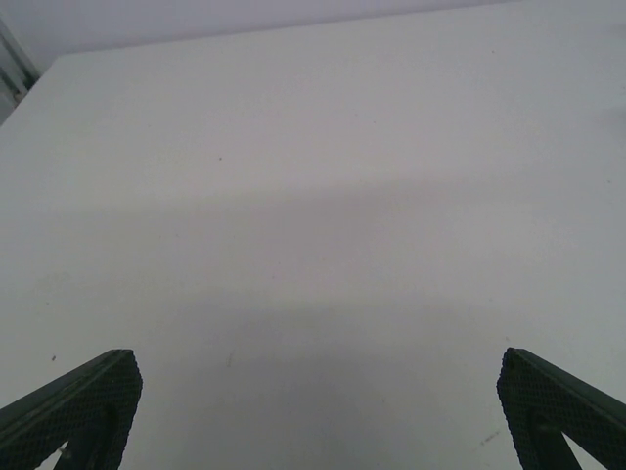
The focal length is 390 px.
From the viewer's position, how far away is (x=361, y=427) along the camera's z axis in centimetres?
15.2

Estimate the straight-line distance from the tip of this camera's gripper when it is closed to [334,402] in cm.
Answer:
7.2

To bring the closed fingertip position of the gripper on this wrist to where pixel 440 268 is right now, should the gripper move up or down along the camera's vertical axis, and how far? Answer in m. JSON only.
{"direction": "up", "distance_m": 0.019}

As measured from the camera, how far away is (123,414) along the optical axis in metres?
0.090

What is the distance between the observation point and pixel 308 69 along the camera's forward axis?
32.7cm

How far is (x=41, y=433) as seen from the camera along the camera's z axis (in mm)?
65

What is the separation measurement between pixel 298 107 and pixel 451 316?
0.194 m

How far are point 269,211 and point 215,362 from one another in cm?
9.3

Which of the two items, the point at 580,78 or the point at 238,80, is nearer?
the point at 580,78

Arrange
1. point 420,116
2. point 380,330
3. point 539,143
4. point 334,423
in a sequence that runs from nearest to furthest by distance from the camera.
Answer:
point 334,423 → point 380,330 → point 539,143 → point 420,116

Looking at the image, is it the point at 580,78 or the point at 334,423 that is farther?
the point at 580,78

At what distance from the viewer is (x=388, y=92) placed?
0.292 m

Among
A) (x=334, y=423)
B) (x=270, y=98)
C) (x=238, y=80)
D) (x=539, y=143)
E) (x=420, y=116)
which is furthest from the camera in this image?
(x=238, y=80)

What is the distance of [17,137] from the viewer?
31.1cm

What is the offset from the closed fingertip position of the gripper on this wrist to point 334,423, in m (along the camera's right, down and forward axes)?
(0.008, 0.040, 0.059)

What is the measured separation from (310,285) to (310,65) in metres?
0.221

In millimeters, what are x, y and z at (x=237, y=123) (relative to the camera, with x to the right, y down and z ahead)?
(-56, -87, 288)

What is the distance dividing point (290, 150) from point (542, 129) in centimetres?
16.6

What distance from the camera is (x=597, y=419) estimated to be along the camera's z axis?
0.201ft

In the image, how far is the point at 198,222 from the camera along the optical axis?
0.230 m

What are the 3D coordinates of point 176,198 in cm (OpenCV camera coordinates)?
(-8.6, -2.6, 24.5)

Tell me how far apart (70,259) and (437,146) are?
0.774ft

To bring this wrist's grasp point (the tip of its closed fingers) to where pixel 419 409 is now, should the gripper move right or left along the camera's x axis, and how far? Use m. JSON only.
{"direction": "right", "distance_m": 0.042}

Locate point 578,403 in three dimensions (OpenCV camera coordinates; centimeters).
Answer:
(4.6, 2.8, 6.5)

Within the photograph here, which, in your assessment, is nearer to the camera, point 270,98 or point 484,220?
point 484,220

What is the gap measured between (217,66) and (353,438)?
32.5 centimetres

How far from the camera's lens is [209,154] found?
0.884 feet
